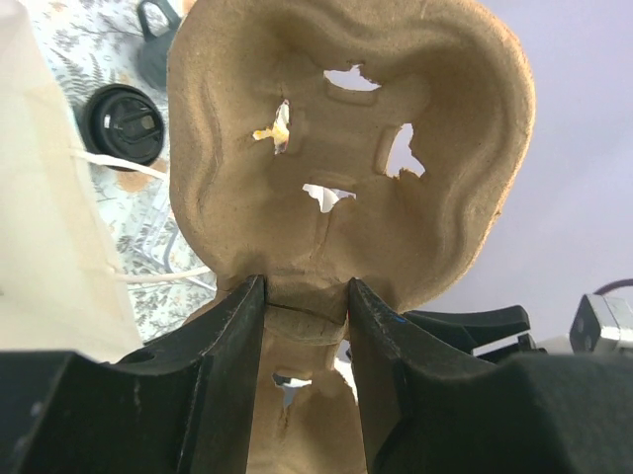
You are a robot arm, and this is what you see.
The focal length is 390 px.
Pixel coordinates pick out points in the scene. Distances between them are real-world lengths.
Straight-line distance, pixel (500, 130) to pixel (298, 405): 13.3 cm.
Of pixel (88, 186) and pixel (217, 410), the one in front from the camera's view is pixel (217, 410).
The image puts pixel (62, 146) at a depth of 21.8 cm.
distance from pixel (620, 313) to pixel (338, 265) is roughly 20.4 cm
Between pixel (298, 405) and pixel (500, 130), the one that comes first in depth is pixel (500, 130).
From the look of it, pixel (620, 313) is 23.6 cm from the camera.
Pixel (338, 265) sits 14.9 cm from the camera.
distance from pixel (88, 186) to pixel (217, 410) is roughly 20.0 cm
